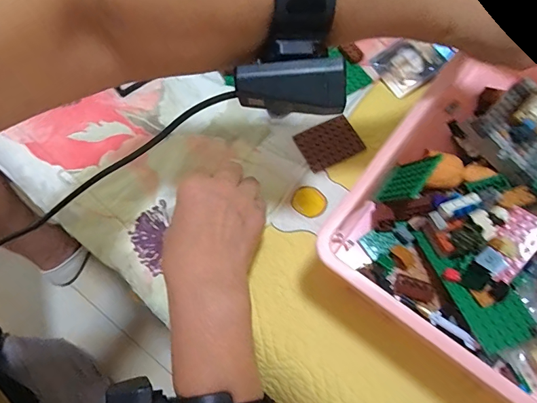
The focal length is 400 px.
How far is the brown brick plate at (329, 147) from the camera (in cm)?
42.1
